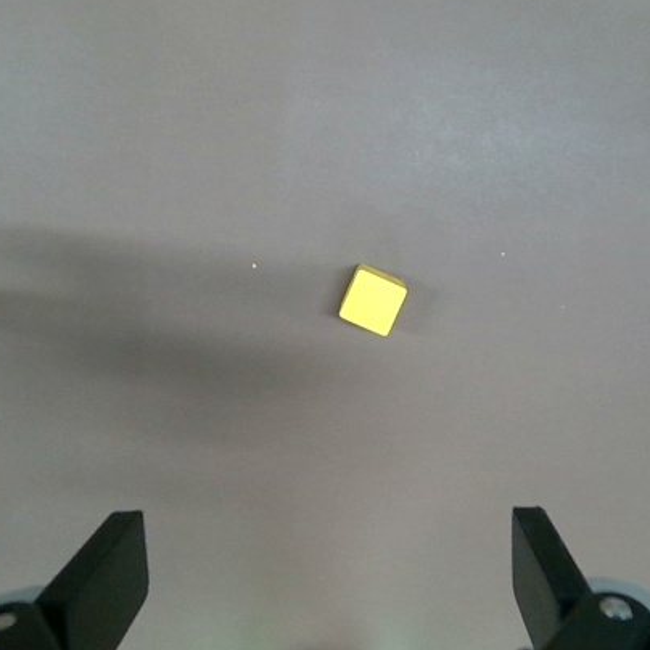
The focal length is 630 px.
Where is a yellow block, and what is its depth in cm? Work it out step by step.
Pixel: (375, 295)
Opposite edges: (362, 325), (384, 274)
Size in pixels = √((384 - 362)² + (325 - 274)²) = 56 px
Actual size ≈ 5.2 cm
Distance from the camera = focal length × actual size / size in pixels = 630 × 5.2 / 56 = 58.5 cm
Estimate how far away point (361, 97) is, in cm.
58.7
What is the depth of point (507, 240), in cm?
61.0
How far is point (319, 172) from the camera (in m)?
0.600
